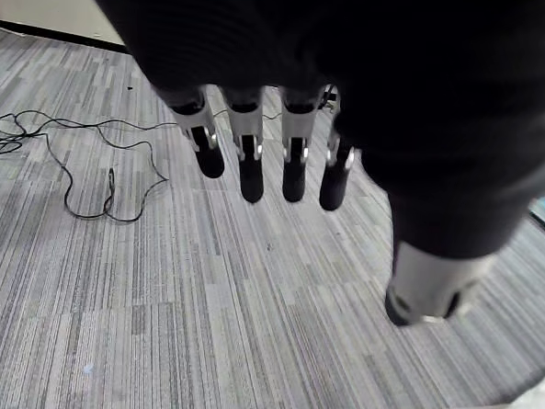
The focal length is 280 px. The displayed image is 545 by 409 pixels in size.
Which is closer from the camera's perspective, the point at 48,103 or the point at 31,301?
the point at 31,301

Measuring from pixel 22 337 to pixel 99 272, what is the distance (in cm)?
18.4

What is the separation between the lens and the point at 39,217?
74.3 cm

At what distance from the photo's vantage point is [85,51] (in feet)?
5.29

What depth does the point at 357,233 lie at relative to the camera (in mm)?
1068

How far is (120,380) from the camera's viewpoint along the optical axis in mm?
519

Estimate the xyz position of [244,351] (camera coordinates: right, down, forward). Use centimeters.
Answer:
(-6.2, 33.3, 62.2)

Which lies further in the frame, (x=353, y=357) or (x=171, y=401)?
(x=353, y=357)

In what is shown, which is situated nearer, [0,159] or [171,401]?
[171,401]

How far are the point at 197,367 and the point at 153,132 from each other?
92.3 cm

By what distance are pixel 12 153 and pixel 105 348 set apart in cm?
73.2

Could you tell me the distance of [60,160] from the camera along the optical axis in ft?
2.99

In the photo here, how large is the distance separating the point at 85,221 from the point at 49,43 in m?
1.43

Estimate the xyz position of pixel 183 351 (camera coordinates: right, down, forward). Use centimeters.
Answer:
(-18.9, 31.3, 58.6)

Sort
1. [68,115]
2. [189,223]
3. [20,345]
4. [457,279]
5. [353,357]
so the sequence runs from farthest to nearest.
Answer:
[68,115] → [189,223] → [353,357] → [20,345] → [457,279]

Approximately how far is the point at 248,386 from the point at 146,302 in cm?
29.6

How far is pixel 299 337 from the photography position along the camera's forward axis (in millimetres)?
685

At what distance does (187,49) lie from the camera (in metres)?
0.07

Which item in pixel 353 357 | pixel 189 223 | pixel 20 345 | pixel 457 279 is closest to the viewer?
pixel 457 279

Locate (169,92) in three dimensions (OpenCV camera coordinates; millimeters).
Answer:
(-34, -38, 94)

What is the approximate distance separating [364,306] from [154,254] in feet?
2.03

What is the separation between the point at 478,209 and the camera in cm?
5.5

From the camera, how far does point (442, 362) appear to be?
758 mm
